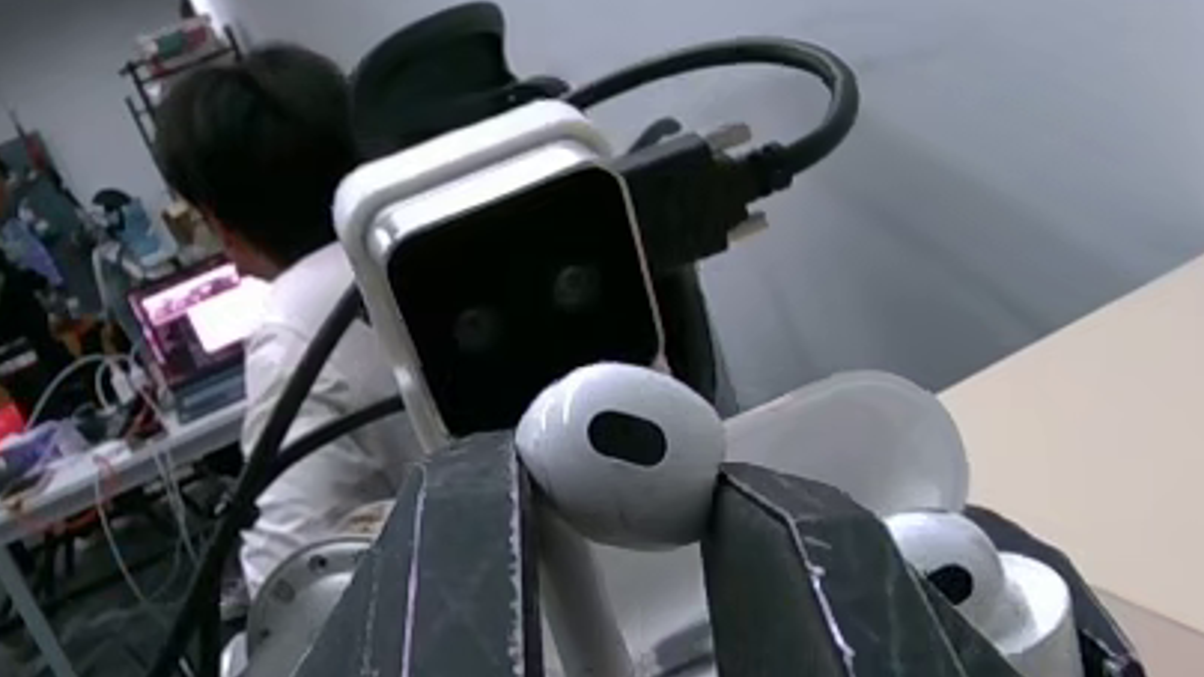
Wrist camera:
Would the earbud seen at [621, 445] go between two walls 0.7 cm apart? (yes/no)
No
In this picture, how far from the camera is the earbud seen at [621, 445]?
Roughly 9.7 cm
